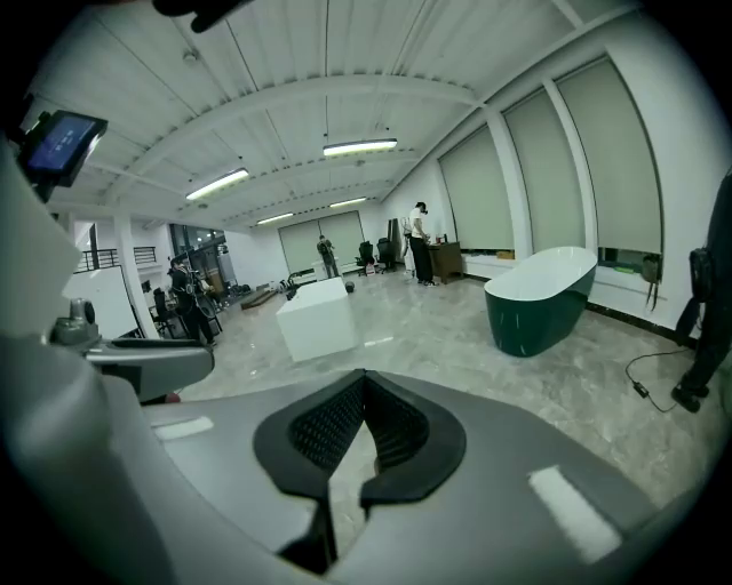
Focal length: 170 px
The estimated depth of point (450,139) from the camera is 8.0 ft.
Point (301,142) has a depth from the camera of 7.1 ft.
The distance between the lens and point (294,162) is 8.8 ft.
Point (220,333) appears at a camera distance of 9.8 ft.
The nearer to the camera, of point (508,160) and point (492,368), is point (492,368).
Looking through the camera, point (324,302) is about 5.3 ft away.
